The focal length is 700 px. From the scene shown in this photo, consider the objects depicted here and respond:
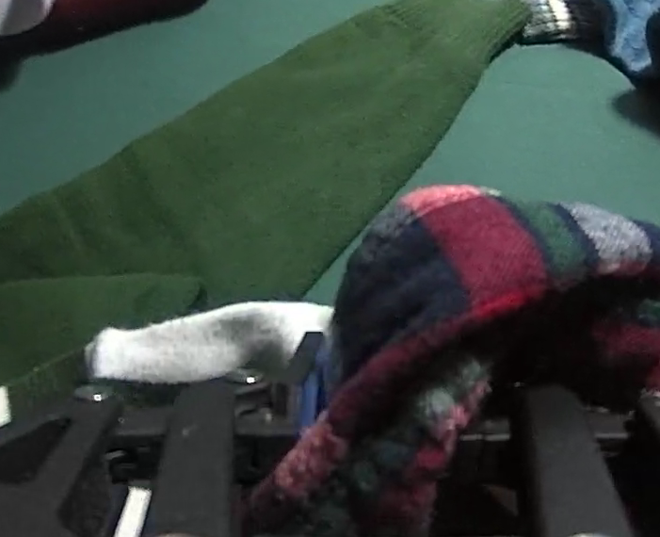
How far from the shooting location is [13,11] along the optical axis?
13.31 inches

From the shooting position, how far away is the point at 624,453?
0.301 feet

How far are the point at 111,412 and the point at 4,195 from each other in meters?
0.249

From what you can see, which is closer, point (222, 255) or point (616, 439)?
point (616, 439)

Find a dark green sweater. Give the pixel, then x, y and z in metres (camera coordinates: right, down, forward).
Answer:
[217, 154], at (-0.049, -0.049, 0.307)

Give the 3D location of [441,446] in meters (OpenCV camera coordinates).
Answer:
(0.015, 0.025, 0.096)

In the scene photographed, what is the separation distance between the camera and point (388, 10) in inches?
14.14

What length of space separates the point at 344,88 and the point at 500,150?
7.9 cm

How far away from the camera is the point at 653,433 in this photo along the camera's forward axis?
85mm

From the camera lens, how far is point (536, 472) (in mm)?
79

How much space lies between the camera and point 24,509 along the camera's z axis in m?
0.069

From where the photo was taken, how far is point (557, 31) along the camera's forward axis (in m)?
0.345

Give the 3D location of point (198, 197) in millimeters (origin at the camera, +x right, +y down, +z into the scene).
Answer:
(-55, -29, 294)

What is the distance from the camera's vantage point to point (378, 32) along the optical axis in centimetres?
35.0

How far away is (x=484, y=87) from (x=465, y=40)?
29 millimetres

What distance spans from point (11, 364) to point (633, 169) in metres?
0.275

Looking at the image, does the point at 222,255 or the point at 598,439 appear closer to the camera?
the point at 598,439

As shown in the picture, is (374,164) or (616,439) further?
(374,164)
